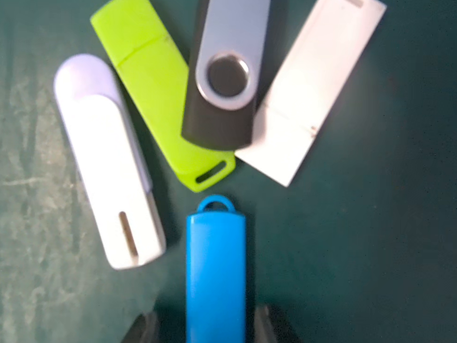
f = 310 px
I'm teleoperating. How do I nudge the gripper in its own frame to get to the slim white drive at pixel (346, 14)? 4.2 centimeters right / 8.2 centimeters up / 3.6 centimeters forward
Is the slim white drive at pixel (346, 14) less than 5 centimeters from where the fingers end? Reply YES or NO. NO
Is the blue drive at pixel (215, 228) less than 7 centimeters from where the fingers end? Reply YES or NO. YES
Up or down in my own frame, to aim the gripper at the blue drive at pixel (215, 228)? up
